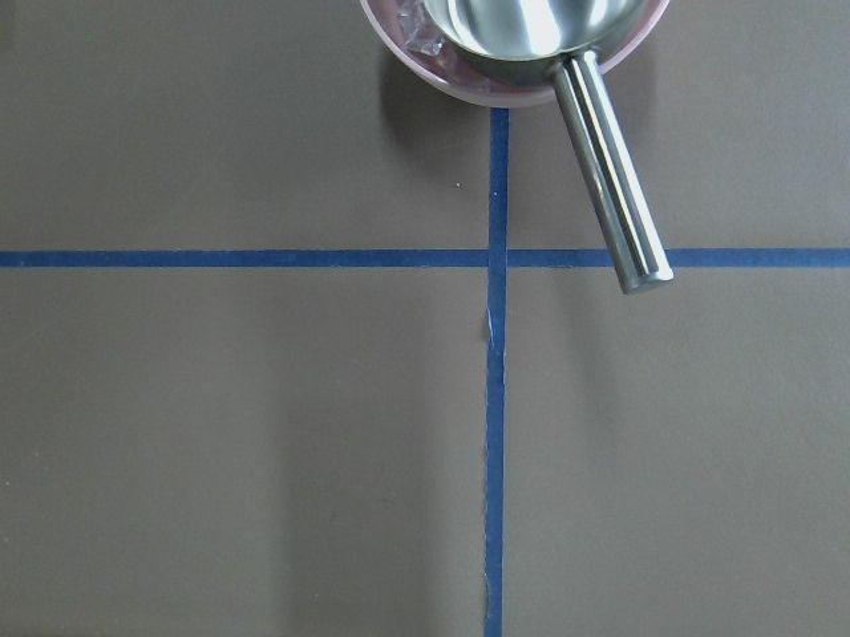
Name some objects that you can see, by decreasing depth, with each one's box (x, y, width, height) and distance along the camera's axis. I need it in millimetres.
clear plastic wrapper: [397, 0, 49, 57], 303 mm
pink bowl: [361, 0, 310, 107], 293 mm
stainless steel ladle: [422, 0, 251, 293], 253 mm

